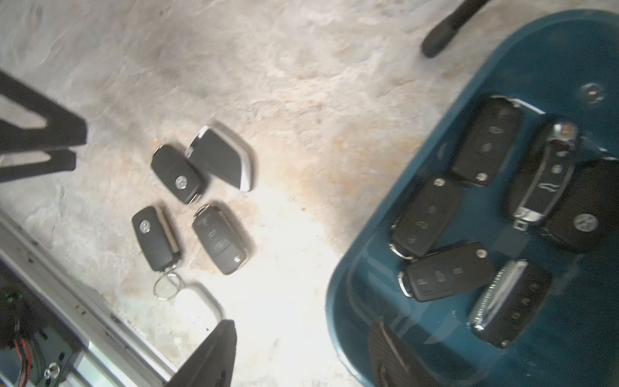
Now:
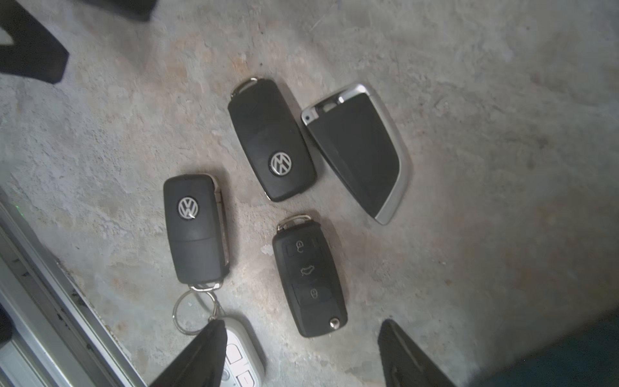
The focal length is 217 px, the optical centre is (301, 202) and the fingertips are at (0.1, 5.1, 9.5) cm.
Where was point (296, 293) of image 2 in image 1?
[211, 250]
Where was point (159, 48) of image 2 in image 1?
[117, 154]
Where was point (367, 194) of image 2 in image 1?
[231, 179]
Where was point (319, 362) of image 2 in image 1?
[241, 287]
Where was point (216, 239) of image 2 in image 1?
[163, 237]
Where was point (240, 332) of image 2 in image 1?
[198, 293]
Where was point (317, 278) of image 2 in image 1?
[219, 235]
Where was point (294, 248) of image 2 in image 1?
[202, 224]
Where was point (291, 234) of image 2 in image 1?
[199, 218]
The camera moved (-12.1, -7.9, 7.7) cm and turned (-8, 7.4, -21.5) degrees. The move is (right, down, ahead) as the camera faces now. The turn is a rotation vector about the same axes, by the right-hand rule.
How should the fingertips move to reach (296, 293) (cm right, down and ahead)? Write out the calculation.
Match in image 1: (211, 250)
Lens distortion: small
Corrected for the turn = (211, 250) rotated by (8, -7.4, 21.5) degrees = (171, 178)
Parallax in x = 171 - 296 = -125 px
Pixels from centre = 171 - 301 = -130 px
Depth = (focal length * move right - pixels from centre * move ahead) / parallax = (217 * (-12.1) - (-130) * 7.7) / (-125) = (-2625.7 - (-1001)) / (-125) = -1624.7 / (-125) = 13.0 cm
Right of the camera ≈ -0.3 cm
Down from the camera ≈ 5.1 cm
Offset = (right, down, depth) - fingertips = (-0.3, 5.1, 13.0) - (0.1, 5.1, 9.5) = (-0.4, 0.0, 3.5) cm
Would the fingertips close on that exact spot? no
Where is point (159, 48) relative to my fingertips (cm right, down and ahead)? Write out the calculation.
Match in image 1: (117, 154)
Lens distortion: small
Corrected for the turn = (117, 154) rotated by (8, -7.4, 21.5) degrees = (92, 28)
Parallax in x = 92 - 159 = -67 px
Pixels from centre = 92 - 301 = -209 px
Depth = (focal length * move right - pixels from centre * move ahead) / parallax = (217 * (-12.1) - (-209) * 7.7) / (-67) = (-2625.7 - (-1609.3)) / (-67) = -1016.4 / (-67) = 15.2 cm
Right of the camera ≈ -10.0 cm
Down from the camera ≈ -10.0 cm
Offset = (right, down, depth) - fingertips = (-10.0, -10.0, 15.2) - (0.1, 5.1, 9.5) = (-10.1, -15.1, 5.7) cm
Would the fingertips close on that exact spot? no
